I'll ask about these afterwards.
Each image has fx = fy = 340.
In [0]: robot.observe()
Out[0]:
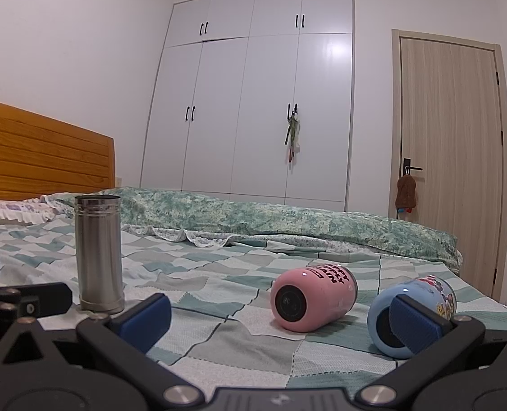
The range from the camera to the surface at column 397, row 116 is 2.16 m.
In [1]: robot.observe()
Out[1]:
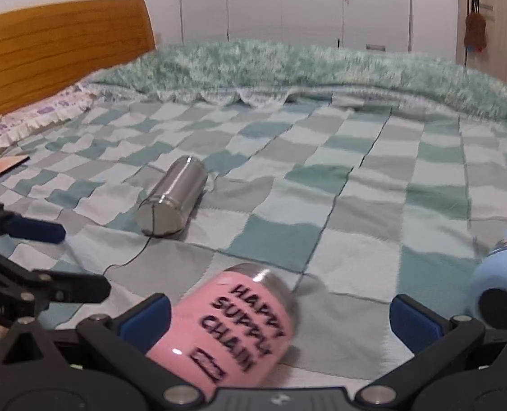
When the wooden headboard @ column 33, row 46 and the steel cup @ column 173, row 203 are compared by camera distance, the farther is the wooden headboard.
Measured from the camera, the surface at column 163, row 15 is 2.18 m away.
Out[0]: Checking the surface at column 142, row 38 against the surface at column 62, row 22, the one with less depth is the surface at column 62, row 22.
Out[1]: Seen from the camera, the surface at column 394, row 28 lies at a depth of 1.74 m.
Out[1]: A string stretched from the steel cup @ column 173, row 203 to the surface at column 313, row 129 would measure 0.46 m.
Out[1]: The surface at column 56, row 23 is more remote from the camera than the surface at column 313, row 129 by 0.61 m.
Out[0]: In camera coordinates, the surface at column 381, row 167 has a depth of 2.19 m.
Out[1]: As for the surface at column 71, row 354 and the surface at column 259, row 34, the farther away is the surface at column 259, row 34.
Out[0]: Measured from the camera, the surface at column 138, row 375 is 0.06 m away.
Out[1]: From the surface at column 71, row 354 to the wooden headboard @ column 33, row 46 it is 1.82 m.
